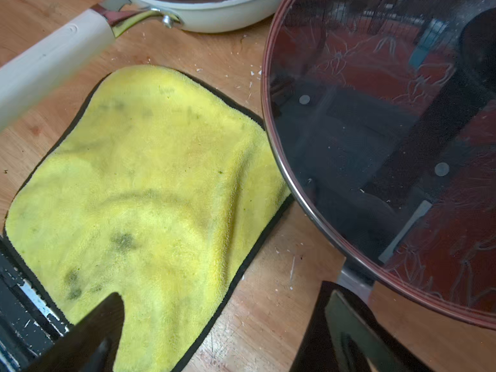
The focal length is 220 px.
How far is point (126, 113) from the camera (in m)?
0.283
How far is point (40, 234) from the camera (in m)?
0.259
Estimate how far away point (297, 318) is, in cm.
21.4
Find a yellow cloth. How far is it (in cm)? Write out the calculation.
Pixel: (140, 215)
Endpoints: (55, 149), (230, 281)
Size in the image = √((230 - 55)² + (281 - 149)²) = 219 px
Real size ≈ 27.0 cm
Distance = focal length · real size / size in the image = 220 · 27.0 / 219 = 27.1 cm
